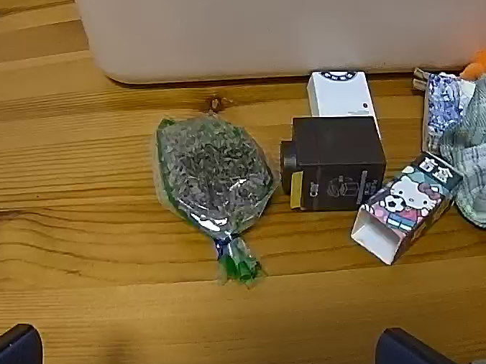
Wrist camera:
1. What's the actual width across the dark box, in inches? Answer in JSON.
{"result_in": 1.8}
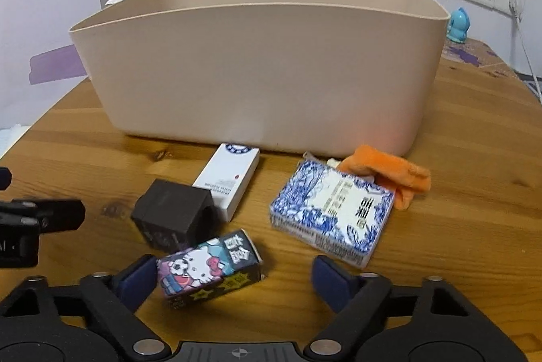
2. What's the actual width across the cartoon-printed box at (224, 264), in inches? Answer in JSON.
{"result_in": 1.2}
